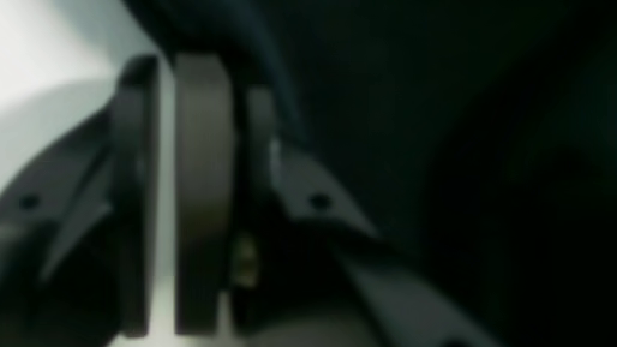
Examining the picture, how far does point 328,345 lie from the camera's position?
0.078 m

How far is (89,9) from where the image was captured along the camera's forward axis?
0.115m

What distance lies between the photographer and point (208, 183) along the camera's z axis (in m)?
0.093

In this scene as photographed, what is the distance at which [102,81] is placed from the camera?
116mm

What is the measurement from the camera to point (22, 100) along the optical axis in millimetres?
113

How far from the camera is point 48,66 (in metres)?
0.114

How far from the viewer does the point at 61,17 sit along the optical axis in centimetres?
11.4
